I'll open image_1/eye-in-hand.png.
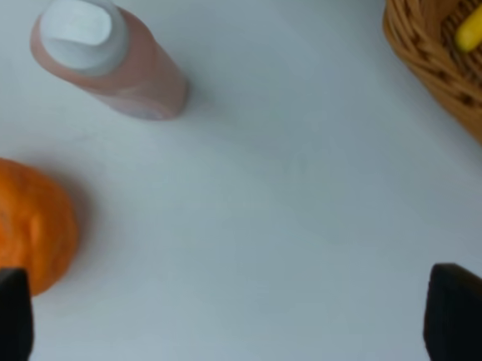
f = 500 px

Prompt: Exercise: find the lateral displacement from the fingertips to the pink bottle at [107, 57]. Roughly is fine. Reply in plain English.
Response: I'd say 4cm left.

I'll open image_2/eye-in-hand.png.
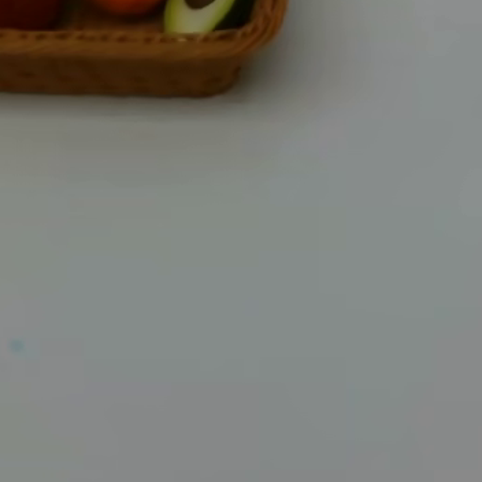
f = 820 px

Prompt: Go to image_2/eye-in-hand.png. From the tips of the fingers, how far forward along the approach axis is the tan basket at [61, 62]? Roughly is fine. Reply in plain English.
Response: 41cm forward.

